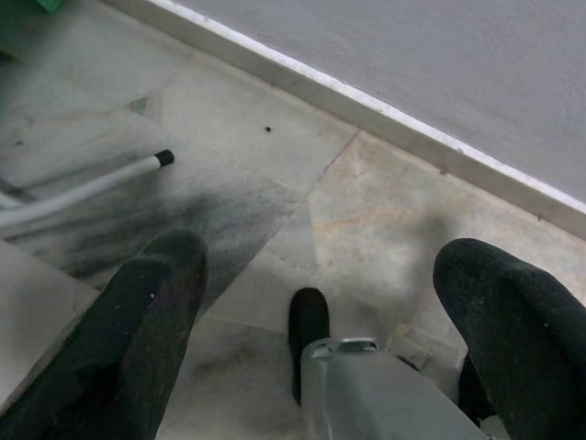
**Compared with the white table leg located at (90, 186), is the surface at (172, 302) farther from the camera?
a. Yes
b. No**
b

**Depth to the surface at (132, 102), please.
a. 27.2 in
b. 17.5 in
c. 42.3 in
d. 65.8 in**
a

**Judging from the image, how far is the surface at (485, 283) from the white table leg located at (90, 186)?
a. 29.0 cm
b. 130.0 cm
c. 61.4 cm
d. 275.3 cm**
c

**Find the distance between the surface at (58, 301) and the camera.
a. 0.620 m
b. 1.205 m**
a

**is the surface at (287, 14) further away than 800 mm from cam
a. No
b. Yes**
a

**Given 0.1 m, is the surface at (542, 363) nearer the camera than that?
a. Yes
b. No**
a

